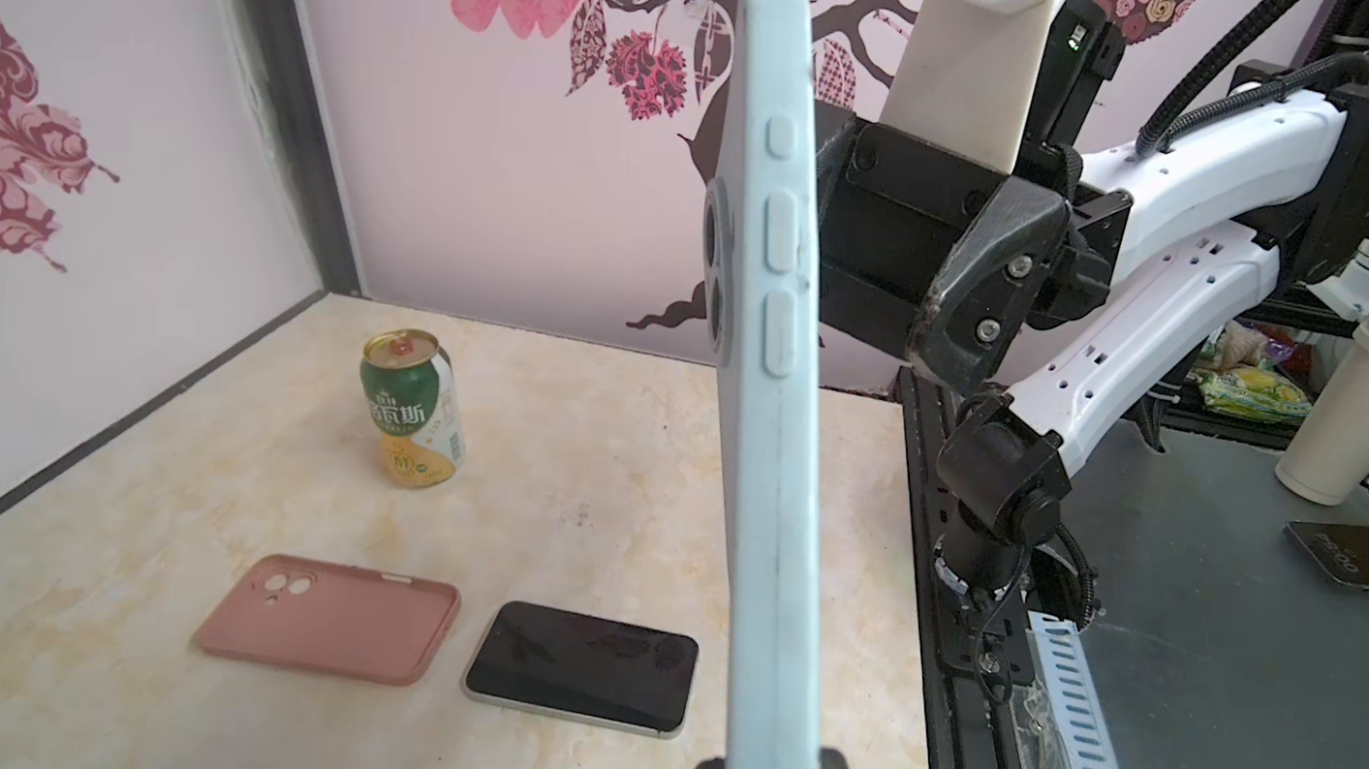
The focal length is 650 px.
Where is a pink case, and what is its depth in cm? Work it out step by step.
Location: (326, 617)
Edge pixels: (222, 600), (443, 638)
Span in the image = sqrt((443 - 222)^2 + (638 - 600)^2) = 224 px
True span: about 15.7 cm
Depth = focal length * true span / span in the image = 650 * 15.7 / 224 = 45.6 cm
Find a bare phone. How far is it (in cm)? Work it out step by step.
Location: (572, 665)
Edge pixels: (481, 647), (689, 690)
Span in the image = sqrt((689 - 481)^2 + (690 - 647)^2) = 212 px
True span: about 14.7 cm
Depth = focal length * true span / span in the image = 650 * 14.7 / 212 = 45.1 cm
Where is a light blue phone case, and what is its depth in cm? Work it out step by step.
Location: (760, 201)
Edge pixels: (724, 486), (817, 483)
Span in the image = sqrt((817 - 724)^2 + (486 - 483)^2) = 93 px
True span: about 1.2 cm
Depth = focal length * true span / span in the image = 650 * 1.2 / 93 = 8.4 cm
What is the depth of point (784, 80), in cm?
9.7
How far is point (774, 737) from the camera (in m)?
0.072
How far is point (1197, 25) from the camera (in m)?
0.627
